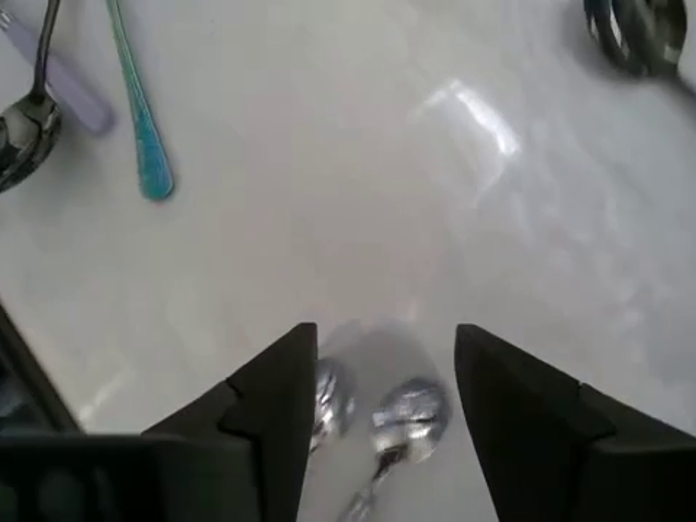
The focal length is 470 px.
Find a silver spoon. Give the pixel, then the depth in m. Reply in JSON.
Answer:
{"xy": [399, 416], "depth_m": 0.242}

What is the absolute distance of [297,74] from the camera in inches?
10.18

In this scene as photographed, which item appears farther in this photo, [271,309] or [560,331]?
[271,309]

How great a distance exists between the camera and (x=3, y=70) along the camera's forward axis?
11.38 inches

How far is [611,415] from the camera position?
6.5 centimetres

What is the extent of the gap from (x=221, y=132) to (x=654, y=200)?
0.226 m

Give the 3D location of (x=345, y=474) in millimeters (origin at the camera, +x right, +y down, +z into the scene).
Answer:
(-1, 112, 244)

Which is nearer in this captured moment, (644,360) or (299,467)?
(299,467)

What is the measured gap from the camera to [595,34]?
23.0 centimetres

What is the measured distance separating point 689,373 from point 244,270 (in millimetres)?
226

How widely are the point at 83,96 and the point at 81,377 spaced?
0.165m

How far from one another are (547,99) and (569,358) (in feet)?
0.424

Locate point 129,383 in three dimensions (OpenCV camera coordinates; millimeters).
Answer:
(-125, 70, 267)

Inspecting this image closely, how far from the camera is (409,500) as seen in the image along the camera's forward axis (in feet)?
0.784

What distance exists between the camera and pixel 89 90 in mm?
278

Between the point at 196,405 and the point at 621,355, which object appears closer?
the point at 196,405

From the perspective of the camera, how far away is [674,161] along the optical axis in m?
0.226

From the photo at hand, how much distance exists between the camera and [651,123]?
228 mm
